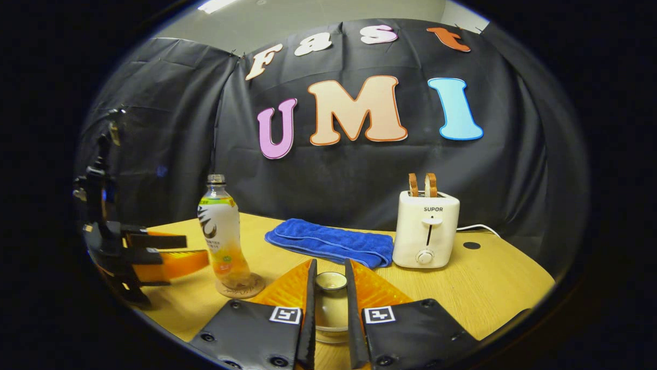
Find the depth of pixel (334, 229). Use millimeters. Leave out the unit.
478
Find the depth of pixel (287, 207). Use millimeters. Leave out the unit.
803
Find the depth of the toaster at (425, 230). Use millimeters. Leave out the unit.
278
Find the depth of pixel (316, 99). Use millimeters. Leave out the unit.
679
Find the depth of pixel (358, 158). Use millimeters. Leave out the unit.
641
Find the depth of pixel (264, 86). Use millimeters. Leave out the unit.
831
How far into the scene is pixel (363, 170), counting from the camera in millimeters? Leave out the unit.
637
